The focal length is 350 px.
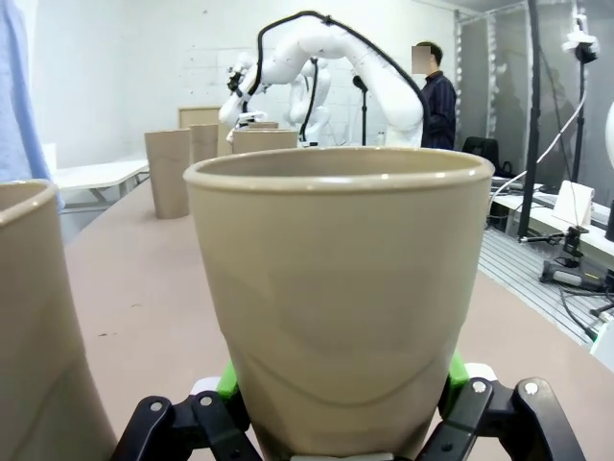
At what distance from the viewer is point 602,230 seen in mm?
723

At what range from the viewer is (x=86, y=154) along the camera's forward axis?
222.0 centimetres

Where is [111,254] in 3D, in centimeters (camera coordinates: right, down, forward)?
(-27.6, 2.4, 43.8)

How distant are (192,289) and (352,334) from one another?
1.042 ft

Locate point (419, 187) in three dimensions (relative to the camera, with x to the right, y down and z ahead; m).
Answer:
(0.019, -0.008, 0.058)

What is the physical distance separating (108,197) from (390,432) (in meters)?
1.445

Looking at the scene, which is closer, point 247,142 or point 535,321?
point 535,321

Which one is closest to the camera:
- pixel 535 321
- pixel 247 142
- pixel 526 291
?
pixel 535 321

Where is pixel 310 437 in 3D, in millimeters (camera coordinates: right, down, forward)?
(1, 56, 86)

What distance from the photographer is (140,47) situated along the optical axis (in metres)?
2.898

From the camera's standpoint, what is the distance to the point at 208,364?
24.5 centimetres

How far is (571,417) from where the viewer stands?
0.171 meters

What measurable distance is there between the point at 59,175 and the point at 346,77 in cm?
296.2

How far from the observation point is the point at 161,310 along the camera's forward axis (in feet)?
1.028

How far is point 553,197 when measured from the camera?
1039mm

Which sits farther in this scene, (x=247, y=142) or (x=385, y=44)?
(x=385, y=44)

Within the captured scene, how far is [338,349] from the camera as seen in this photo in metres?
0.070

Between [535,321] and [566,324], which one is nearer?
[535,321]

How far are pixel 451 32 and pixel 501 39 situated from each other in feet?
2.719

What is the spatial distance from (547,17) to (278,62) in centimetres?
293.7

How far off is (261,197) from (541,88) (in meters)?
3.566

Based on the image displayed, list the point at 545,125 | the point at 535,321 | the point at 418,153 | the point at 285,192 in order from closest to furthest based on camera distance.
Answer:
the point at 285,192, the point at 418,153, the point at 535,321, the point at 545,125

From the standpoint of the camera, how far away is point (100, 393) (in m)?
0.200
